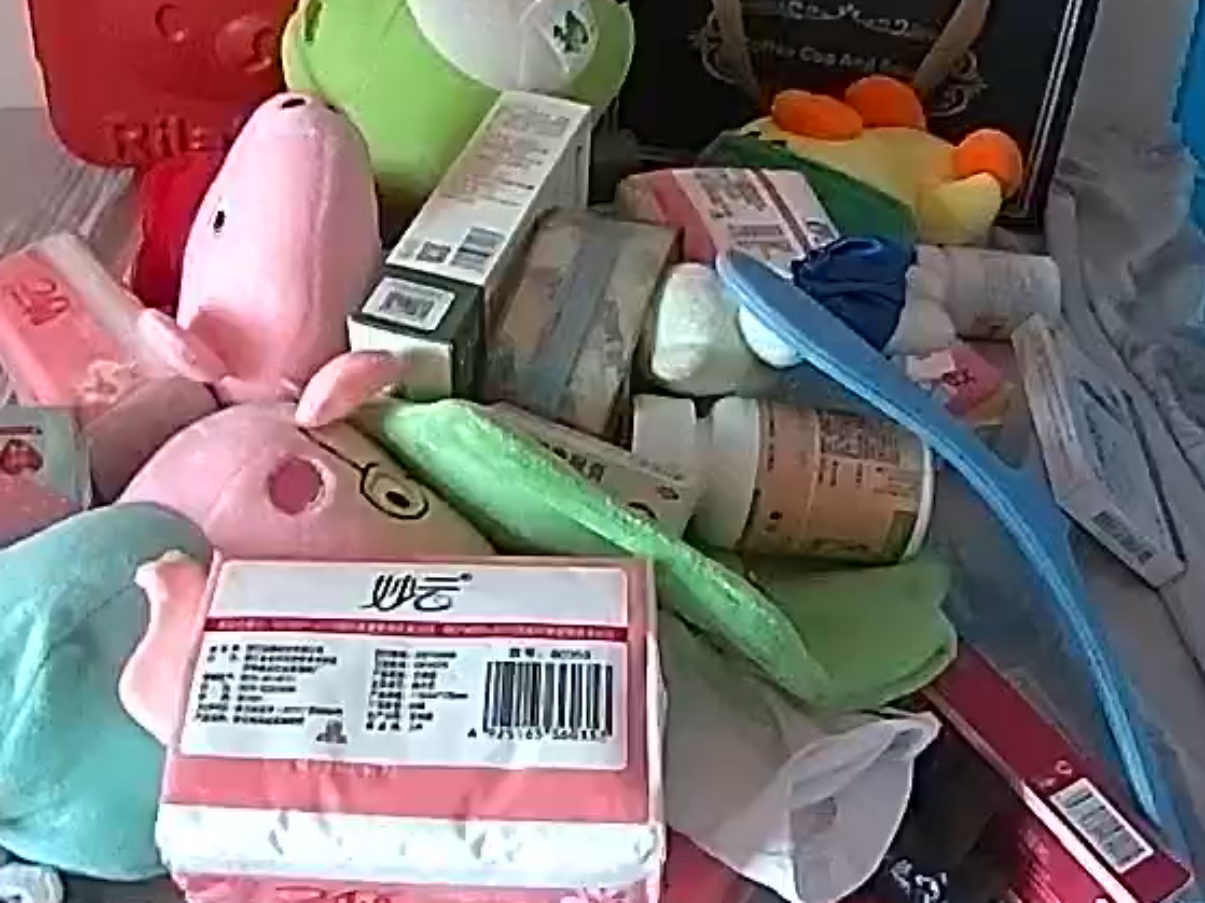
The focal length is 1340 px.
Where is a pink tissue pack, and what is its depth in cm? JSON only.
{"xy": [399, 740], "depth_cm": 31.9}
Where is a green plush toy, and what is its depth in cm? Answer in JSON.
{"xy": [412, 48], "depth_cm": 47.1}
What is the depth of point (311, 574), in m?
0.355
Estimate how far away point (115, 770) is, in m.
0.339
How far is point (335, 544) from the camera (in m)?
0.387
